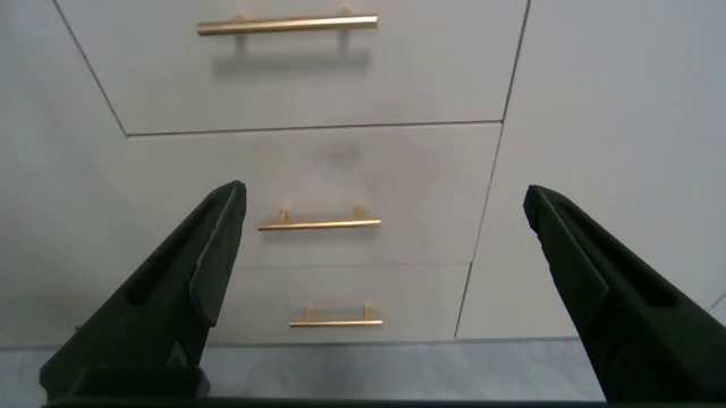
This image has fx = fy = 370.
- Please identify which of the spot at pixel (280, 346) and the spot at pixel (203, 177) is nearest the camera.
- The spot at pixel (203, 177)
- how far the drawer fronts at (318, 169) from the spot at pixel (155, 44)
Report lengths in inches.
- 7.3 inches
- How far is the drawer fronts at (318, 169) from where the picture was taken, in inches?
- 15.9 inches
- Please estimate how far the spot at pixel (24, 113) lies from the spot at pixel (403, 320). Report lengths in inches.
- 21.8 inches
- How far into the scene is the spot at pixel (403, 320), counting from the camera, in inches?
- 24.3 inches
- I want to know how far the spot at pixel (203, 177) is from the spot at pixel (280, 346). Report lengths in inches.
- 19.5 inches
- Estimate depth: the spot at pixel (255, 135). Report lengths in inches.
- 14.7 inches
